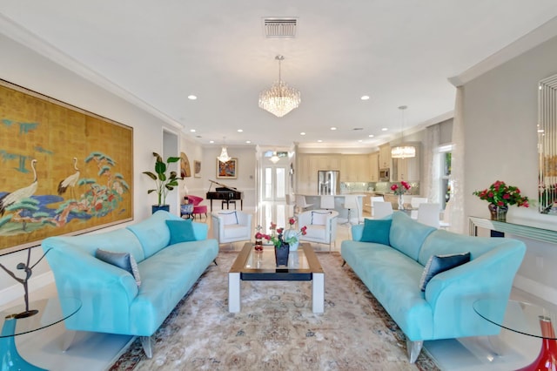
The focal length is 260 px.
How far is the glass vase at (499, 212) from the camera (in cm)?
335.2
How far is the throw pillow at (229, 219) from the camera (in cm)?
519.1
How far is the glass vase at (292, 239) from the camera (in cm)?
312.6
